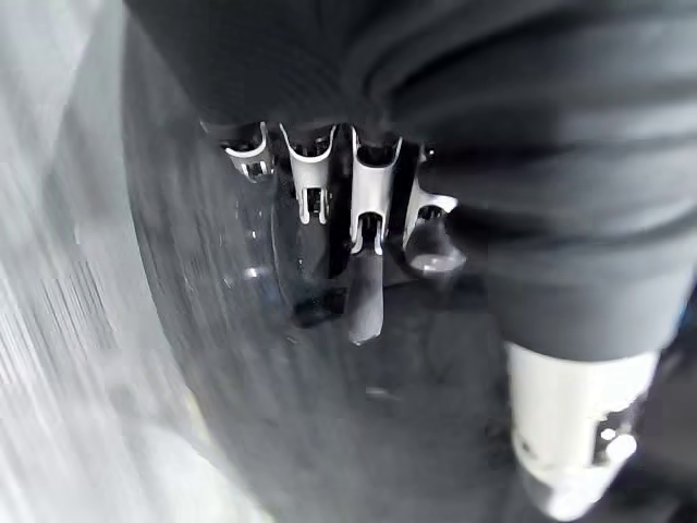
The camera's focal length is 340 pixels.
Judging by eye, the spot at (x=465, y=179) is 67 mm from the camera.
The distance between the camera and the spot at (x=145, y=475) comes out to 499 mm.
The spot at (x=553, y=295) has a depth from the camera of 68 mm.
